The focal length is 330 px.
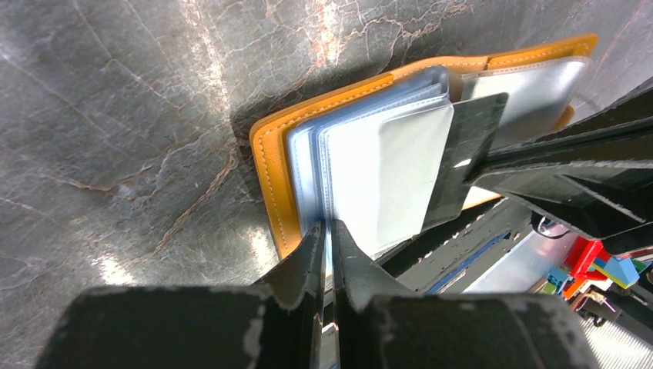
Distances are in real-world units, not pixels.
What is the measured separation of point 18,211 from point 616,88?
18.81 inches

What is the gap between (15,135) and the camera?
7.5 cm

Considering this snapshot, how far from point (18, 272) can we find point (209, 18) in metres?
0.09

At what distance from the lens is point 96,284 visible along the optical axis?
0.10 meters

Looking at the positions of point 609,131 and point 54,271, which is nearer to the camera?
point 54,271

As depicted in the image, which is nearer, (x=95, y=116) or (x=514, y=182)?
(x=95, y=116)

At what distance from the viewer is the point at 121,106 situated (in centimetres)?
8.5

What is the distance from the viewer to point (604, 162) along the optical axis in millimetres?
134

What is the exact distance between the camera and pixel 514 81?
0.446ft

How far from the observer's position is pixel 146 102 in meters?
0.09

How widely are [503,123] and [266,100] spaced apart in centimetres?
10.8

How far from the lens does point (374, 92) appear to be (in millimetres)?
119

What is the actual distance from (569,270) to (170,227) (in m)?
0.88

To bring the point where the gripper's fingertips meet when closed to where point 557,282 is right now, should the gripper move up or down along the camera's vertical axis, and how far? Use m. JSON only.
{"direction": "down", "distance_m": 0.190}

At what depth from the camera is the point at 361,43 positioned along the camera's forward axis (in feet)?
0.40

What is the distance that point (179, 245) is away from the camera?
11.6cm

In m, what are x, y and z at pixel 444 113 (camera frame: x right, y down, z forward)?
(0.042, -0.028, 0.126)

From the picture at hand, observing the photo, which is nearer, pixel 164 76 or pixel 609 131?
pixel 164 76

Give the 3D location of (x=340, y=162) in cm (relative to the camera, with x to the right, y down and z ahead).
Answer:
(0.3, -0.9, 12.3)

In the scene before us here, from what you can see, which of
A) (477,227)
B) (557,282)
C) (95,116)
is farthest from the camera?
(557,282)

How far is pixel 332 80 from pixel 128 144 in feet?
0.23

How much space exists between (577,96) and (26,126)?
0.36m

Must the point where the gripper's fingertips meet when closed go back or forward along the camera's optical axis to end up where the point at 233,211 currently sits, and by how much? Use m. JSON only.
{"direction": "back", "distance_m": 0.026}

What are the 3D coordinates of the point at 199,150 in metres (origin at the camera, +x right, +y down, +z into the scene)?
(-0.041, -0.011, 0.104)

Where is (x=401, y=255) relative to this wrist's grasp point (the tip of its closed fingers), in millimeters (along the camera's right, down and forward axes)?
(54, 33, 99)

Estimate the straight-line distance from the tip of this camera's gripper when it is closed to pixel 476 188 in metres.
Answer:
0.08

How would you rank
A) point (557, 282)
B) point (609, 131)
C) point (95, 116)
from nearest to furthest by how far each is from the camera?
1. point (95, 116)
2. point (609, 131)
3. point (557, 282)
